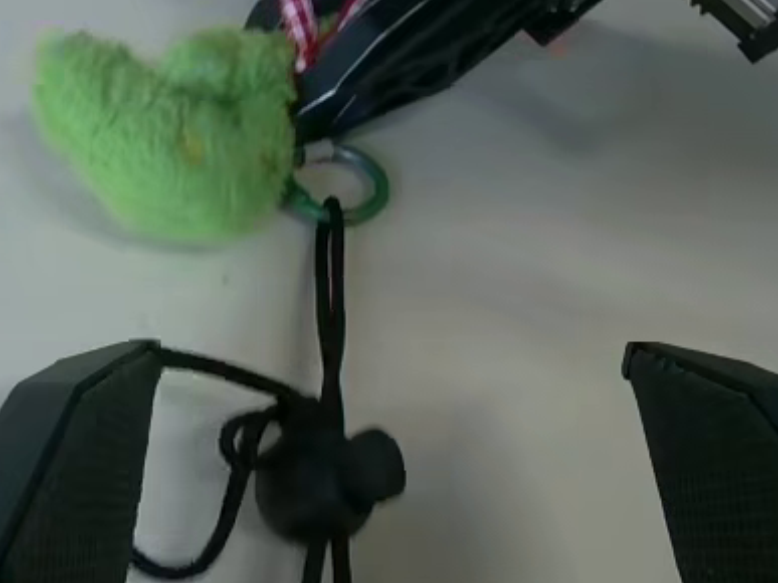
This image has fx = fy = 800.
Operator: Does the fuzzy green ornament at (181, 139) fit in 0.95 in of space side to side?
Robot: Nope.
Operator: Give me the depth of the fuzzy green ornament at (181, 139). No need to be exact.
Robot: Approximately 13 cm.
